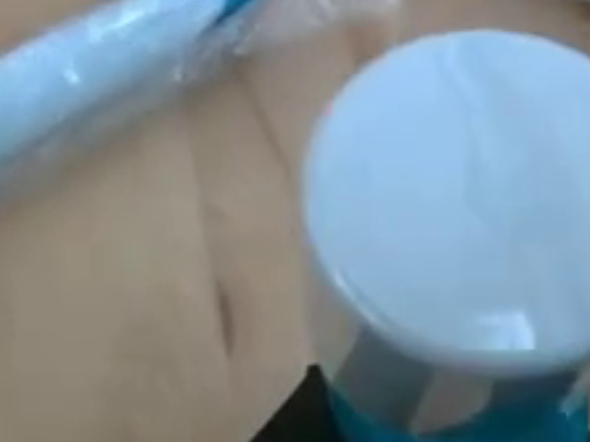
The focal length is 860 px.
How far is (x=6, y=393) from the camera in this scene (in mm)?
137

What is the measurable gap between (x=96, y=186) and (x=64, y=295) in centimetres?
2.0

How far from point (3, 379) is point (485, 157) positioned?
0.346ft

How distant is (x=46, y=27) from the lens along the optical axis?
0.536 feet

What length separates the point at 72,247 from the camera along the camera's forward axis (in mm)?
147

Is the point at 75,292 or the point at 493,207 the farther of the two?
the point at 75,292

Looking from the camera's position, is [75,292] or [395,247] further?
[75,292]

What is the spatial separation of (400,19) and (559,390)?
11.9 centimetres

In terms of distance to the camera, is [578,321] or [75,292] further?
[75,292]

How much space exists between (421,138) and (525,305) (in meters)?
0.01

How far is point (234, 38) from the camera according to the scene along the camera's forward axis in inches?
6.18

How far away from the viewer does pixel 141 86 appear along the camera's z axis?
15.0 centimetres

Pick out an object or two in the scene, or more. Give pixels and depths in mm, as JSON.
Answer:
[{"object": "round white cap", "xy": [490, 202], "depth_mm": 54}]

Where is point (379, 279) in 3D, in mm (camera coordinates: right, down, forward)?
(5, 4, 53)

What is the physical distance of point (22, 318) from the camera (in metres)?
0.14

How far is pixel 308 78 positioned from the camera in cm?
16.0

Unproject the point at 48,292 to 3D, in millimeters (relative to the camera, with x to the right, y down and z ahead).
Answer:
(-41, 12, 144)

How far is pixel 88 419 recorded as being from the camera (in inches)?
5.36
